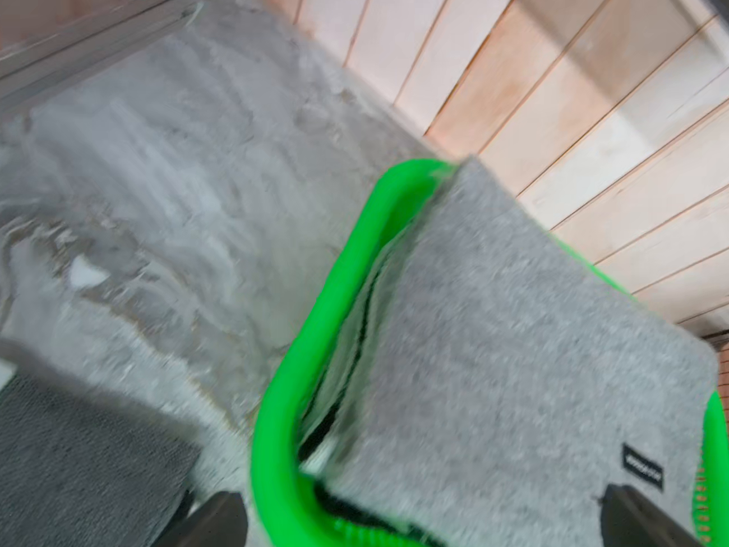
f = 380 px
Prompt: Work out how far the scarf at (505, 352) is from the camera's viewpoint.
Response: 0.225 m

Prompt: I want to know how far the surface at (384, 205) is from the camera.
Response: 0.259 m

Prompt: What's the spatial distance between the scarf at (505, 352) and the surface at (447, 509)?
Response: 0.092 m

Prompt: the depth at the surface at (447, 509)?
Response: 0.177 m

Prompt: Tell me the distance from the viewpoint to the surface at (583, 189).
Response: 0.406 m

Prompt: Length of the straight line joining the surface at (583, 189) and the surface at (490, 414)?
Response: 0.316 m

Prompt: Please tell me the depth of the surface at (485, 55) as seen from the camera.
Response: 0.367 m

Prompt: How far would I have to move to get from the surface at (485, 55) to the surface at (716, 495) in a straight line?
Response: 0.414 m

